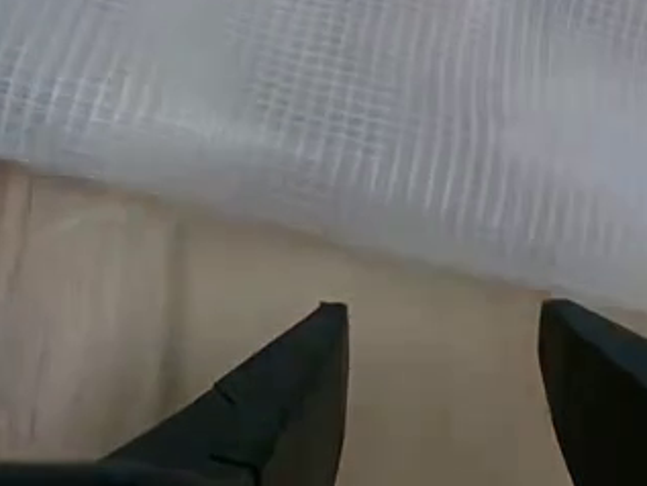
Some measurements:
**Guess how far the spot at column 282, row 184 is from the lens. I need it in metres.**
approx. 0.13 m

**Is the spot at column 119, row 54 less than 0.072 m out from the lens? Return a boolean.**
false

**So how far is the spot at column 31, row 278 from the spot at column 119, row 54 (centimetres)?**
approx. 4 cm

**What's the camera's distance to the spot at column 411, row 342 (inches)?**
approx. 5 in

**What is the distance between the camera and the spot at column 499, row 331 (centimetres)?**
approx. 13 cm

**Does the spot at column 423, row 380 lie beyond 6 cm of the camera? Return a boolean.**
true

